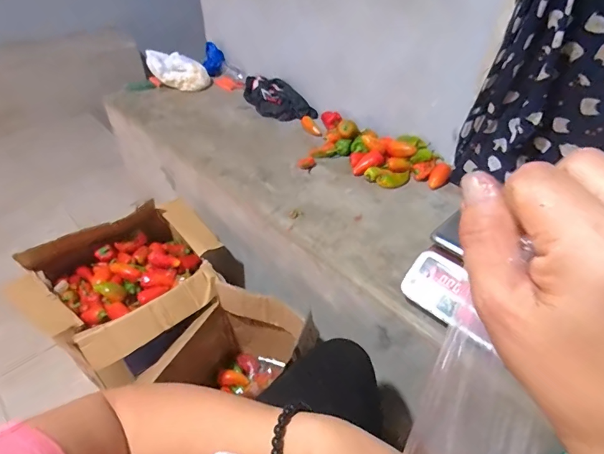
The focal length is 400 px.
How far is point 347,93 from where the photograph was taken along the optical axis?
115.3 cm

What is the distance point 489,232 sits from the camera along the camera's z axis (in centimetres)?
15.7

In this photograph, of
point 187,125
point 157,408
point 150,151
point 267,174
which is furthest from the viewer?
point 150,151

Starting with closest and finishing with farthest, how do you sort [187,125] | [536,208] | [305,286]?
[536,208] < [305,286] < [187,125]

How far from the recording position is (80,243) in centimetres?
99.2

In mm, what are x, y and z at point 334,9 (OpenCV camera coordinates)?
(83, -562, 1020)

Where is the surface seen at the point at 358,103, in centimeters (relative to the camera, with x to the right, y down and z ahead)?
(16.4, -36.0, 115.0)

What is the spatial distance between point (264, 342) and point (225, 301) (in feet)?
0.728

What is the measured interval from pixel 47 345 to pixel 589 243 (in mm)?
1427

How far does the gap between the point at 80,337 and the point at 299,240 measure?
0.502m

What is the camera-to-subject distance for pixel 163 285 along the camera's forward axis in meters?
0.975

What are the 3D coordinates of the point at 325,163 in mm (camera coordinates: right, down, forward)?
(62, -170, 1051)

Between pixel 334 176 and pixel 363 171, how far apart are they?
3.05 inches

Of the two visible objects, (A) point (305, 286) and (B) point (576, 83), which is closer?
(B) point (576, 83)

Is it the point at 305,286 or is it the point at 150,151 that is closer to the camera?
the point at 305,286

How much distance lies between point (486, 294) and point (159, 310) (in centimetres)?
82.8

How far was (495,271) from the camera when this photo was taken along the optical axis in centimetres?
15.4

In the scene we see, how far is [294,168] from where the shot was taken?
103.2 cm

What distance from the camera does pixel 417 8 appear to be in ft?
2.956

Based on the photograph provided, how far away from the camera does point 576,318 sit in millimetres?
130

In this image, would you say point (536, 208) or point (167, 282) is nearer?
point (536, 208)

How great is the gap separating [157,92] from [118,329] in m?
0.903

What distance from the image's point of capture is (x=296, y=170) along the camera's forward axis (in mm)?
1026
